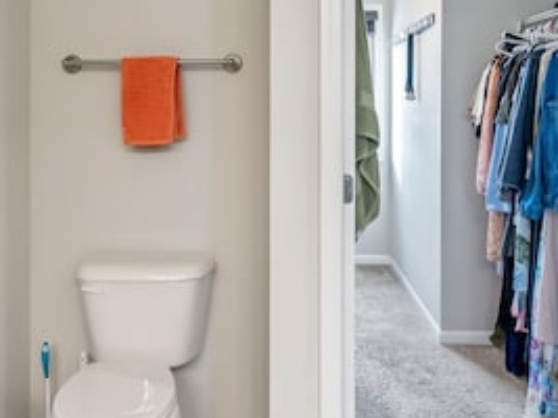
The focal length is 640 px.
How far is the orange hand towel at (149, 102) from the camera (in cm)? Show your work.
Endpoints: (152, 56), (152, 149)
True size ~ 32.1 cm
Apparent size = 149 - 56 = 93 px
Depth = focal length * true size / apparent size = 640 * 32.1 / 93 = 220.9 cm
